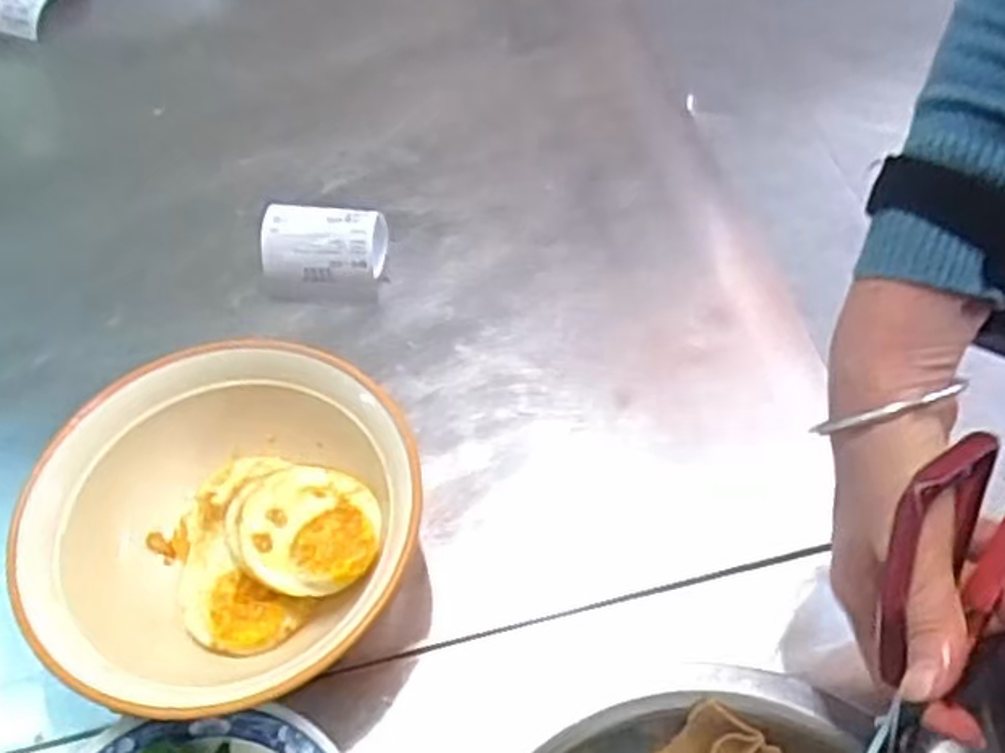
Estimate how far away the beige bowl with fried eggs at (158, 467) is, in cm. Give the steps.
Edge pixels: (7, 534), (419, 534)
Real size: about 23.1 cm
Size in pixels = 419 - 7 = 412 px
Focal length: about 1000 px
Distance = focal length * real size / size in pixels = 1000 * 23.1 / 412 = 56.1 cm
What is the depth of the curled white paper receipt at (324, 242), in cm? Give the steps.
Edge pixels: (259, 240), (388, 249)
Real size: about 9.0 cm
Size in pixels = sqrt((388 - 259)^2 + (249 - 240)^2) = 129 px
Distance = focal length * real size / size in pixels = 1000 * 9.0 / 129 = 69.8 cm
